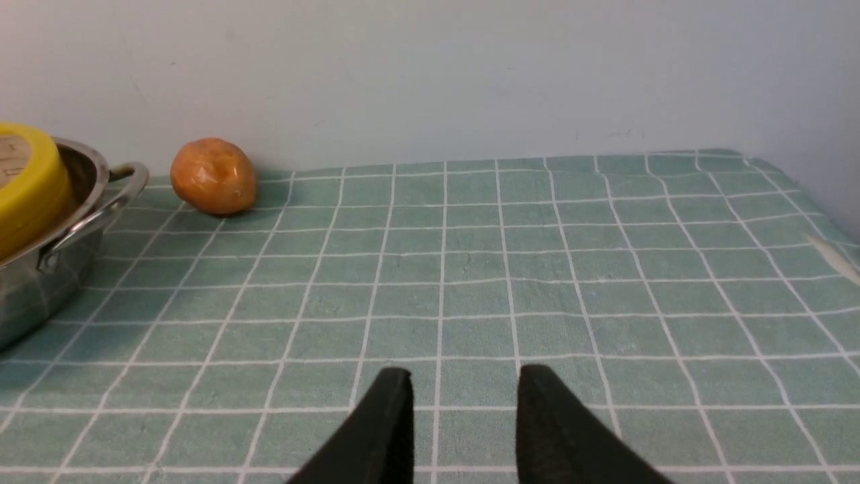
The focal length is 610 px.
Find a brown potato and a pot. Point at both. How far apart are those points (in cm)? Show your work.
Brown potato: pixel (213, 176), depth ≈ 49.6 cm
Pot: pixel (41, 283), depth ≈ 37.6 cm
Difference across the image ≈ 10.1 cm
Depth difference = 49.6 - 37.6 = 12.0 cm
Total distance = √(difference across the image² + depth difference²) = √(10.1² + 12.0²) = 15.7 cm
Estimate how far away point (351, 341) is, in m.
0.381
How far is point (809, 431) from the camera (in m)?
0.298
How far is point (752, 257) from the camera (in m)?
0.431
